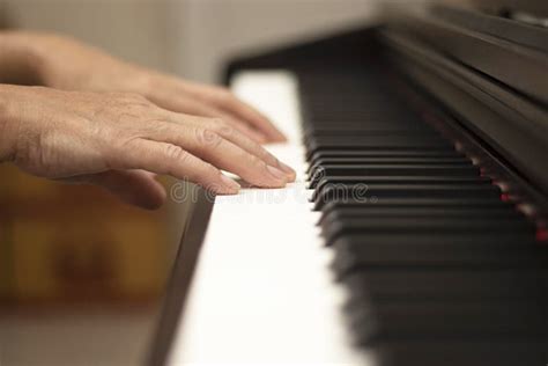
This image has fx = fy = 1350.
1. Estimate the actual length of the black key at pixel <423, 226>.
Roughly 8.9cm.
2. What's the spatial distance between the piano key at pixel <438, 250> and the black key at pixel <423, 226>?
It comes to 2.6cm.
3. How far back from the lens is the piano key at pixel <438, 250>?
About 53.8cm from the camera.
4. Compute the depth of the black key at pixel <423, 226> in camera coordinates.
That's 56.2cm.
